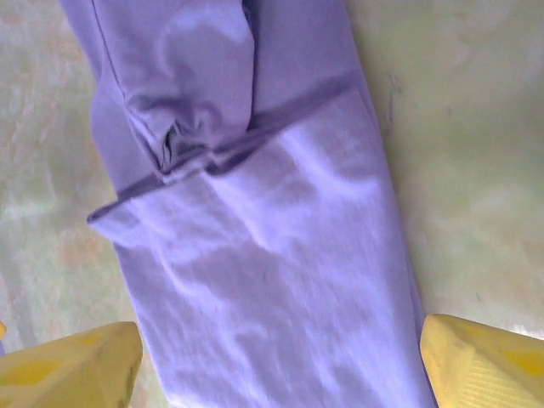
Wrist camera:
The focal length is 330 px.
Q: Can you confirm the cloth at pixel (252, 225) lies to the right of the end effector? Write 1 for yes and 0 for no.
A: 0
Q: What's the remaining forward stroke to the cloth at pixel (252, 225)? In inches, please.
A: 3.9
